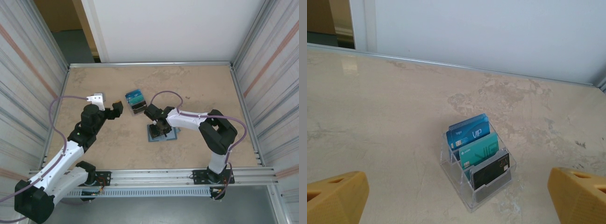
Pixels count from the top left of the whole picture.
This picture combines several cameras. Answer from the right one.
What's the sideways correction so the jaws line up with the black card at pixel (490, 171) (m)? right: 0.057 m
How far must the end effector move forward until its tips are level with the black card at pixel (490, 171) (m)? 0.156 m
